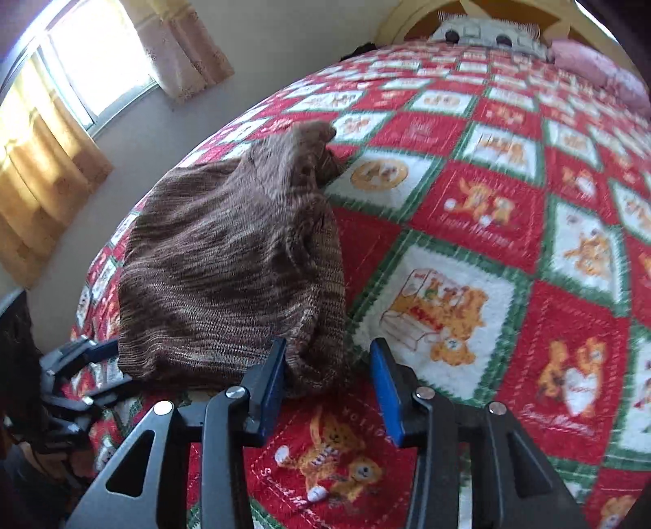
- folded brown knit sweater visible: Yes
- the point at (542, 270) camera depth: 11.0cm
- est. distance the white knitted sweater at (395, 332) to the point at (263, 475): Not in the image
